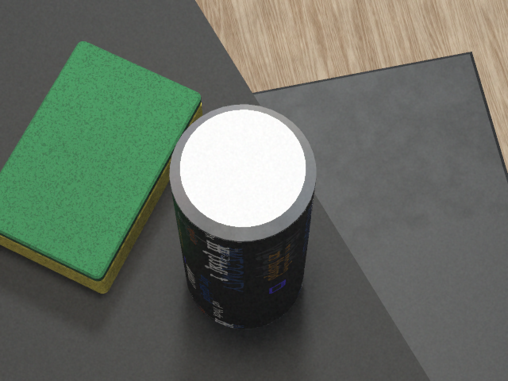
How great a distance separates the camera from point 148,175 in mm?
580

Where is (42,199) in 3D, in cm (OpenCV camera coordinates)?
(-9.4, 0.4, 57.6)

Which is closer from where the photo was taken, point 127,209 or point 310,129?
point 127,209

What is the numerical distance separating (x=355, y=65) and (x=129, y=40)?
33.62 inches

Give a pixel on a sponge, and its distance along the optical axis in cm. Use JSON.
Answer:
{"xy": [93, 165], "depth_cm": 58.1}

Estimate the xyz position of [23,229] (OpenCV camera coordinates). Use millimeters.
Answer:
(-101, 17, 571)

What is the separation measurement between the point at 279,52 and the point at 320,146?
86.8 centimetres

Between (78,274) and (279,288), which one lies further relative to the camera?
(78,274)

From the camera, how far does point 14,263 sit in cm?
59.3

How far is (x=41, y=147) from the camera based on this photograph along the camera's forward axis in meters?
0.58

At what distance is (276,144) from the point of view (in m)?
0.47

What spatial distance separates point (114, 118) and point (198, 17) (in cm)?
7.9

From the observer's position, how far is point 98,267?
565mm

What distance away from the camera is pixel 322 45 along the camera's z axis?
58.04 inches

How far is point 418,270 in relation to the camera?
0.59 metres

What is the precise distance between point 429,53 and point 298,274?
963 millimetres

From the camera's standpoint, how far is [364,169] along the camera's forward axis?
0.61m

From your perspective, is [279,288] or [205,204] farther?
[279,288]
